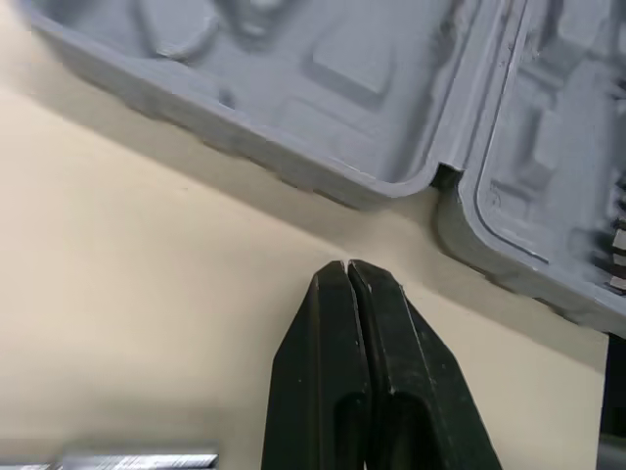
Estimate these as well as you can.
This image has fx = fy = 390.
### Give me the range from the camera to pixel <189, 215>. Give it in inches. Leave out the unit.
4.1

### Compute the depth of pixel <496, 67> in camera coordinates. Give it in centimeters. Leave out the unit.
12.2

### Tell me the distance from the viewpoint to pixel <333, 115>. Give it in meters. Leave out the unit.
0.119

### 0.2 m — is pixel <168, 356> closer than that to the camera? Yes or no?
yes

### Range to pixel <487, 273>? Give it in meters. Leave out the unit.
0.119

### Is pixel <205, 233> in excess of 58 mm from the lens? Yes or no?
yes

